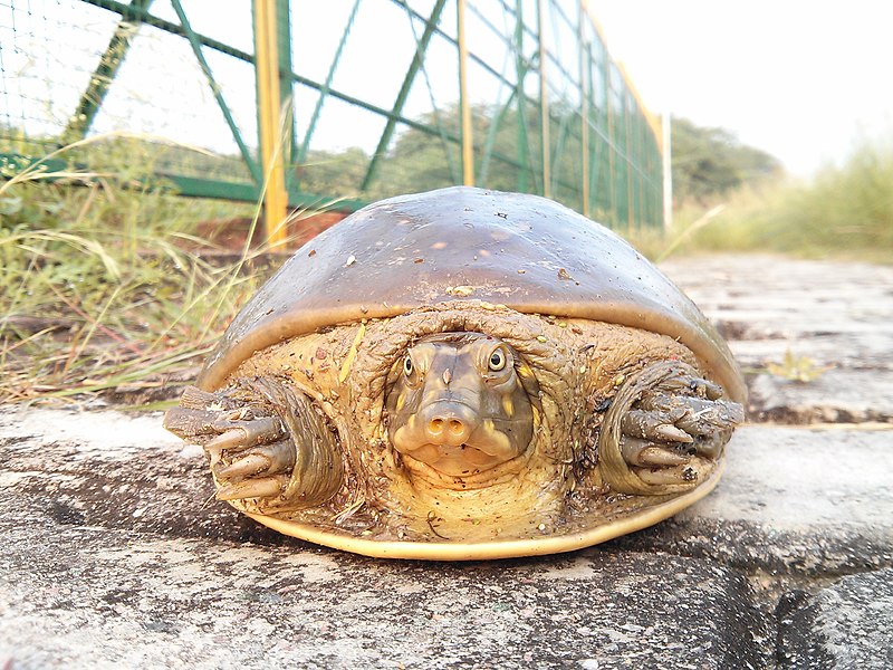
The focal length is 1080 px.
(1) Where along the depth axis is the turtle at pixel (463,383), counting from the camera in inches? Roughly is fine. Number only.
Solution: 12
